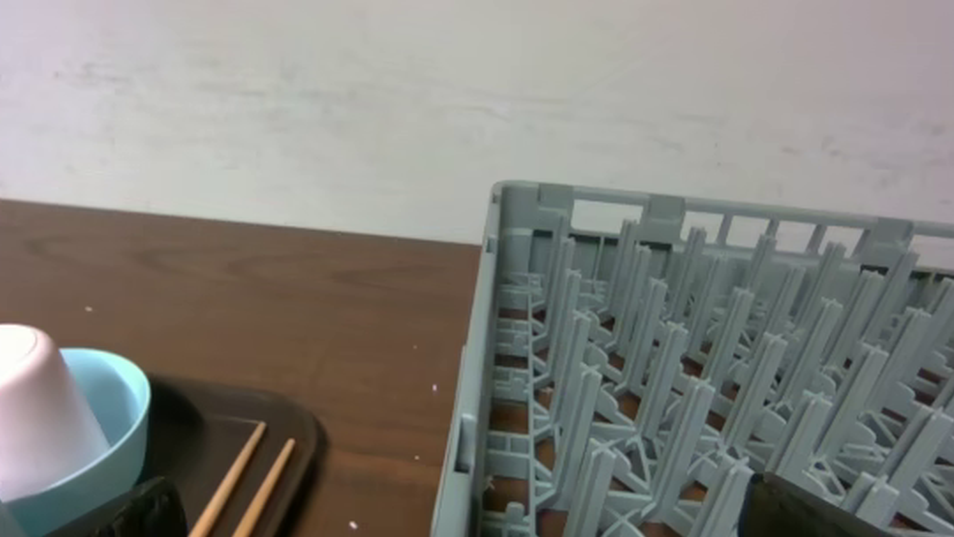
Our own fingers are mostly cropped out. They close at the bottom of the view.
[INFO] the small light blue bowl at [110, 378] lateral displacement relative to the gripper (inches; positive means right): -7.5
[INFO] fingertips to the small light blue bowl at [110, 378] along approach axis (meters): 0.200
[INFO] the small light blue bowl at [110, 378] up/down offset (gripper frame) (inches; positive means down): 3.6
